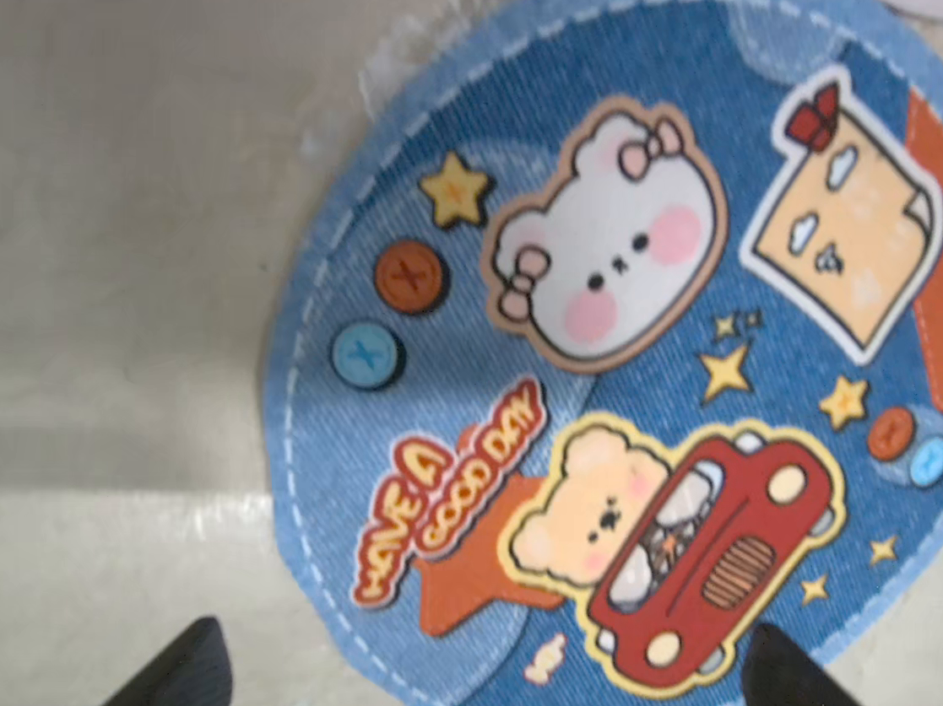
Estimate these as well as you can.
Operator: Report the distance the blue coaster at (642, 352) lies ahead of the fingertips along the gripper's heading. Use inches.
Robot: 1.8in.
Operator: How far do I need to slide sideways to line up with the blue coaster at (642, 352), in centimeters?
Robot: Right: 2.9cm.
